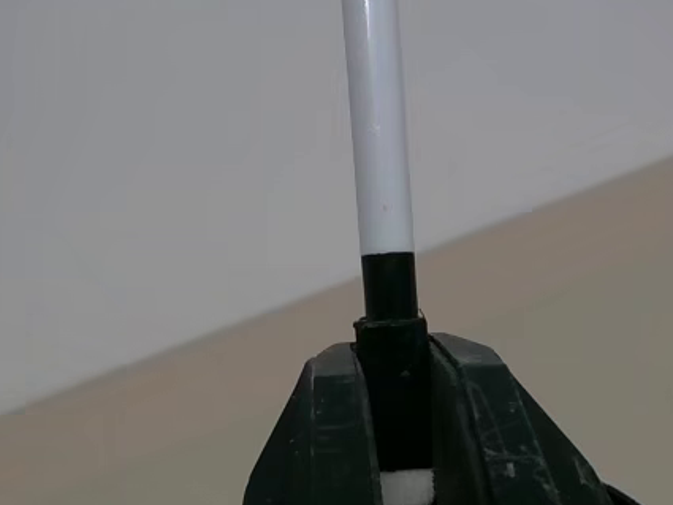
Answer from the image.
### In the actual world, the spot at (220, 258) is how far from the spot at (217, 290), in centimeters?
3.1 cm.

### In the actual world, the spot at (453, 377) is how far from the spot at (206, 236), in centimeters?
50.8 cm.

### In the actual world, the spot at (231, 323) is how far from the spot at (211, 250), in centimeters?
7.6 cm.

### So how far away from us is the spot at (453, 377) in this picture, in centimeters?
7.8 cm.

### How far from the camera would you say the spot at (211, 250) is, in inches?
22.5 in.

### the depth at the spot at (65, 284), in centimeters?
54.5 cm.

